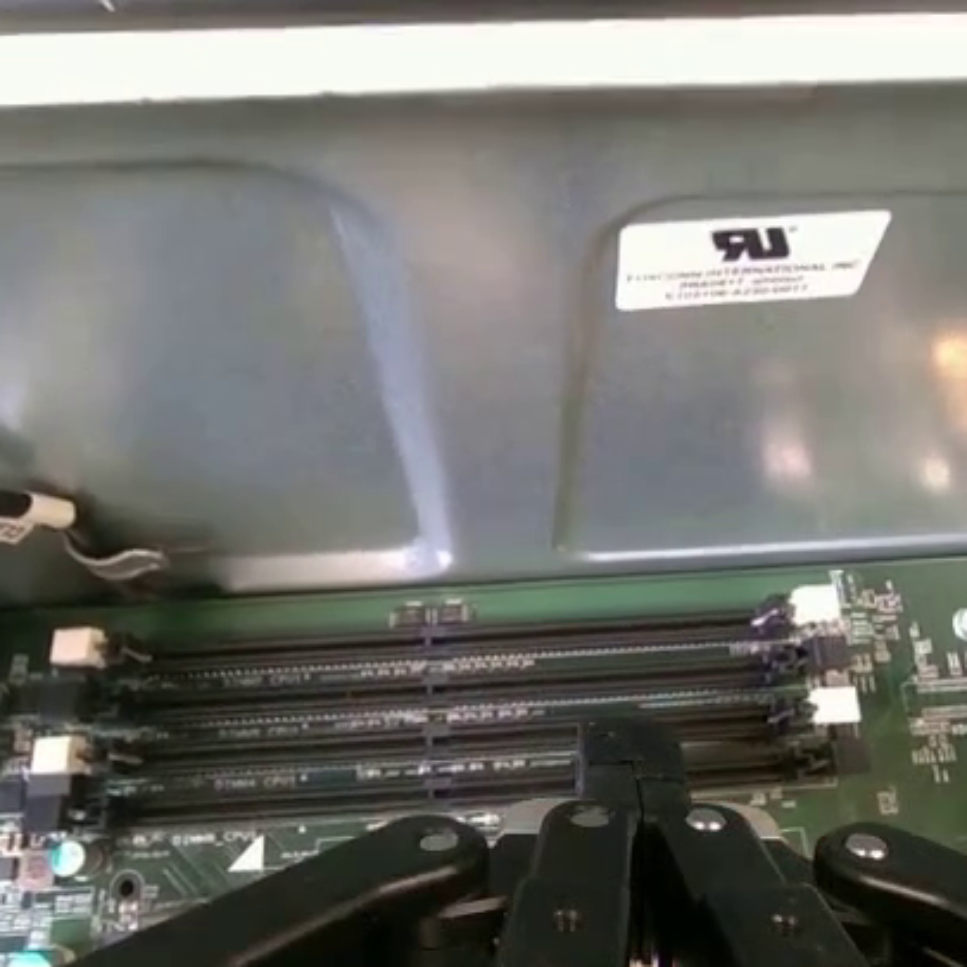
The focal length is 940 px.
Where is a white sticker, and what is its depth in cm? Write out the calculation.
Location: (785, 255)
Edges: (618, 268), (874, 251)
Span in pixels = sqrt((874 - 618)^2 + (268 - 251)^2) = 257 px
True span ≈ 3.0 cm
Depth = focal length * true span / span in pixels = 940 * 3.0 / 257 = 11.0 cm
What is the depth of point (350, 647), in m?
0.20
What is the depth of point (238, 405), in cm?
13.9
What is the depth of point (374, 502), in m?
0.17
